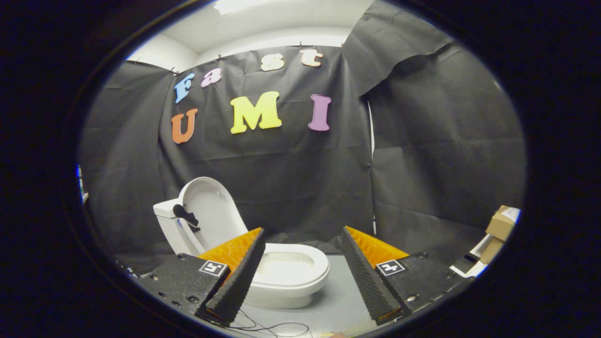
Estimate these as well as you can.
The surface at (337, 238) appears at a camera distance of 116.0 cm.
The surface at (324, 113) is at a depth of 103.0 cm.
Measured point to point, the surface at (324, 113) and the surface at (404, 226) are 99.3 cm apart.
